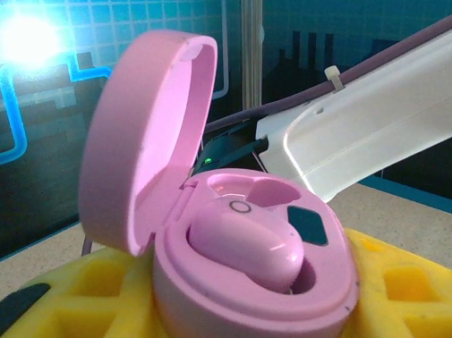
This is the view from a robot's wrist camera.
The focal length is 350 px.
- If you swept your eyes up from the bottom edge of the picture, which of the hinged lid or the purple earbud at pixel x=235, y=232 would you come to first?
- the purple earbud
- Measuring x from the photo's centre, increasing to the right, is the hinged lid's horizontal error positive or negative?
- negative
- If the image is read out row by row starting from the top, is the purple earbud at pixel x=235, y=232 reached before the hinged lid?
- no
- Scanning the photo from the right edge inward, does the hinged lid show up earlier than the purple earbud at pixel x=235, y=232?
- no
